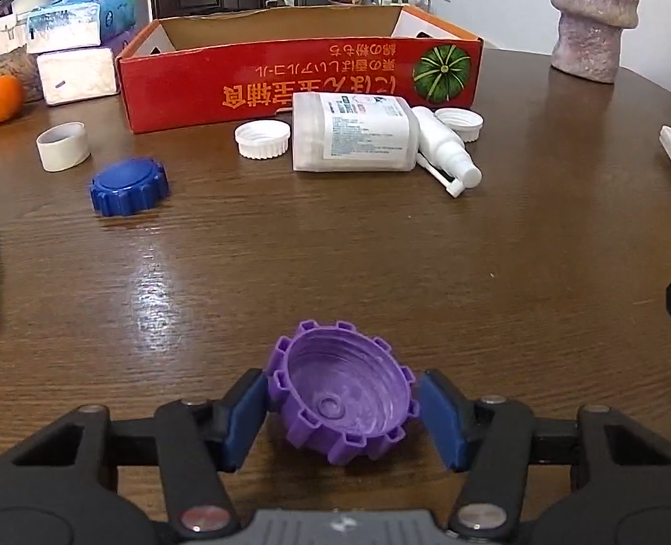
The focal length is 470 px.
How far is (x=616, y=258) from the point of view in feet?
0.830

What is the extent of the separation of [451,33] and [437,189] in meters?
0.244

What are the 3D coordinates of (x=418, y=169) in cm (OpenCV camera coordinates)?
(5.9, -7.3, 32.7)

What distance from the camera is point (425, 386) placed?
0.133 m

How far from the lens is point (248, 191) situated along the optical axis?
303 millimetres

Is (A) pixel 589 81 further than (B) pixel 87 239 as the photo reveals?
Yes

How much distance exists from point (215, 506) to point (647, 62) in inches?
40.71

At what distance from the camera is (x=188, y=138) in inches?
14.69

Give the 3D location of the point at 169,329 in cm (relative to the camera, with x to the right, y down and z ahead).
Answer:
(-7.7, 2.6, 20.9)

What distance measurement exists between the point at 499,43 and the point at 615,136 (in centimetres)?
116.5

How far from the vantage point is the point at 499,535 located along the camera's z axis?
5.6 centimetres

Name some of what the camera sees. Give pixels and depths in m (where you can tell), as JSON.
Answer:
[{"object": "blue cap", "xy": [128, 187], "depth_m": 0.278}, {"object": "white bottle", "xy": [355, 133], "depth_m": 0.296}, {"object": "white ring", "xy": [62, 147]}, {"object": "red cardboard box", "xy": [298, 76], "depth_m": 0.382}, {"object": "purple ridged cap", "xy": [342, 399], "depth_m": 0.162}, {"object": "brown table", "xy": [412, 254], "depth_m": 0.253}]

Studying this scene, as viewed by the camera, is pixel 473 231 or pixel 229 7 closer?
pixel 473 231

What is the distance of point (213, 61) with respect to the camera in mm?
357

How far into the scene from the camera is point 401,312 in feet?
0.719

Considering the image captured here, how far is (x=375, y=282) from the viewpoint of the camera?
23.5 centimetres

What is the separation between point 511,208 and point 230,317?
0.190 meters

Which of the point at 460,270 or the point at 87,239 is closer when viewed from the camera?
the point at 460,270
